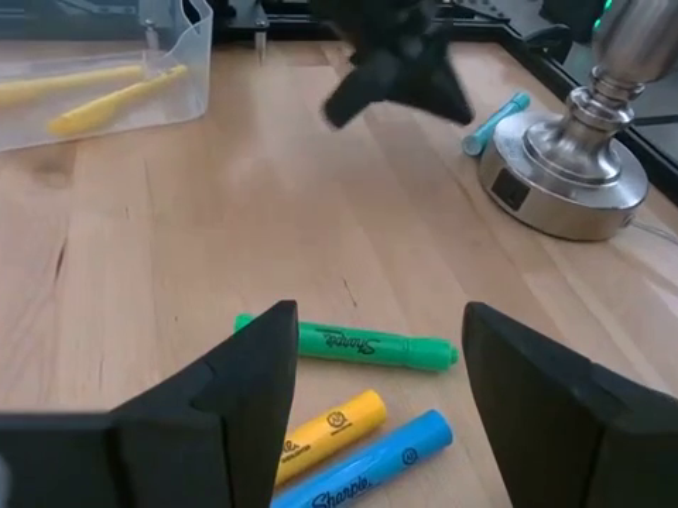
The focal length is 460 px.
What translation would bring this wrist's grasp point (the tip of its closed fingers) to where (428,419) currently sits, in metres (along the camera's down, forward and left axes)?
(0.063, 0.116, -0.034)

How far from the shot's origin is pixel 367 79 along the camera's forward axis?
291 millimetres

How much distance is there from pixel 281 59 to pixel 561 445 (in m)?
0.485

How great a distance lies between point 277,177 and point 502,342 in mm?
290

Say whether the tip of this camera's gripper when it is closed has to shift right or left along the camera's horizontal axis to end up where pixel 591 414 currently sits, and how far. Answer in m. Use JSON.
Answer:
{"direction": "right", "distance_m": 0.024}

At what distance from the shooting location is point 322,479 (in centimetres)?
20.0

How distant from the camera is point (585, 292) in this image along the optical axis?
321mm

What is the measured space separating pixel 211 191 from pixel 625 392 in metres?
0.305

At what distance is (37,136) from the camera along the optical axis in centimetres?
32.9

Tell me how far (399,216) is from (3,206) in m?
0.266

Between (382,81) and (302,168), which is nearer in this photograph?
(382,81)

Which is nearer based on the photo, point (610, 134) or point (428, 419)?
point (428, 419)

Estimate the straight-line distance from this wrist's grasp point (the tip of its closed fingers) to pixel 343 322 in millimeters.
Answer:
166

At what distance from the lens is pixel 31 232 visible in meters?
0.283

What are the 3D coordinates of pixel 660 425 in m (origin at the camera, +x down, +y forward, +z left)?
(0.021, 0.057, -0.040)

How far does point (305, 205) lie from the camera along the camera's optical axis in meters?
0.338

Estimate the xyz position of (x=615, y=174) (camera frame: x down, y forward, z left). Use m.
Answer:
(-0.062, 0.354, -0.214)

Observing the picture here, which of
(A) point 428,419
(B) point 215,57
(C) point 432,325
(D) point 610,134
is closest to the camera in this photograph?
(A) point 428,419

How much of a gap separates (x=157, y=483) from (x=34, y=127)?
0.365m

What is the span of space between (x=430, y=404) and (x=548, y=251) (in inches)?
6.59

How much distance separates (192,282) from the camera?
10.87 inches

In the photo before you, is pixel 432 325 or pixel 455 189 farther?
pixel 455 189

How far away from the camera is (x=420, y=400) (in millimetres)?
248

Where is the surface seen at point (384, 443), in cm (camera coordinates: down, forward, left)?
(8.9, 21.5, -2.1)

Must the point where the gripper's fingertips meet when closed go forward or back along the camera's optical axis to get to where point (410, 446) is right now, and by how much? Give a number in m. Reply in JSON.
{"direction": "forward", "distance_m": 0.106}

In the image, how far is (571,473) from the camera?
0.218ft

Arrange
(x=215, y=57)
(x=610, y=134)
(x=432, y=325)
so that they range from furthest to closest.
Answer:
(x=215, y=57), (x=610, y=134), (x=432, y=325)
